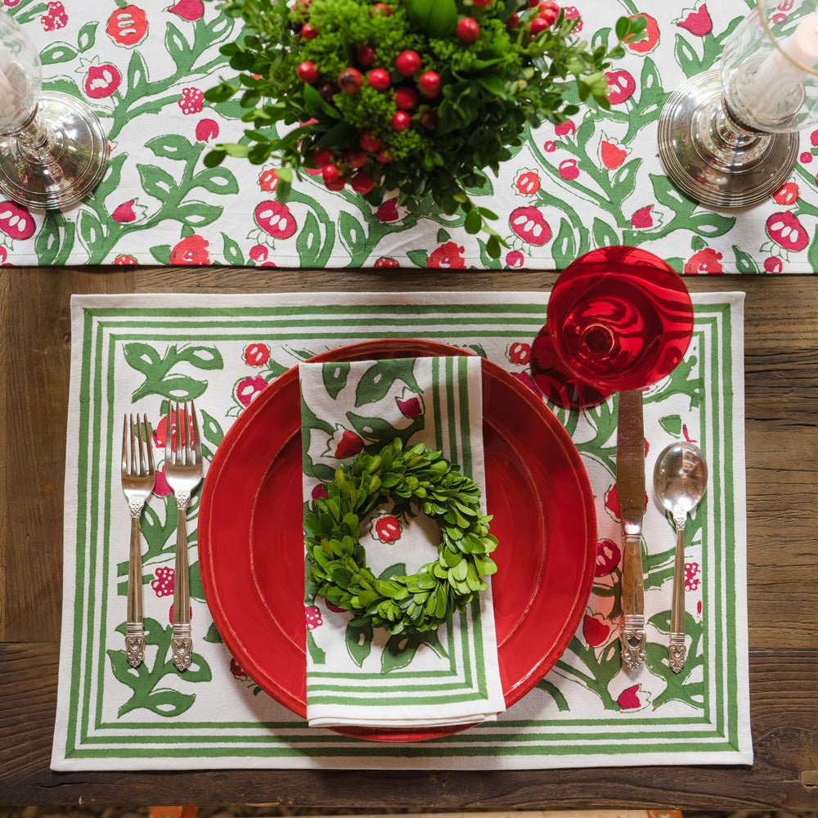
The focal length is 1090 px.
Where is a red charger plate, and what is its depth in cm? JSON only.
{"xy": [274, 532], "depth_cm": 81.4}
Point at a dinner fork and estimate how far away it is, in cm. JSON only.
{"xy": [182, 492], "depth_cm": 81.9}
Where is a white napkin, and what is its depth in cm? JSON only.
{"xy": [397, 549], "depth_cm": 79.7}
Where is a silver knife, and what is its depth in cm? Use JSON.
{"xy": [631, 523], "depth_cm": 81.6}
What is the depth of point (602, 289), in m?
0.82
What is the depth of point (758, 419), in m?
0.85
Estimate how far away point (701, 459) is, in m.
0.83
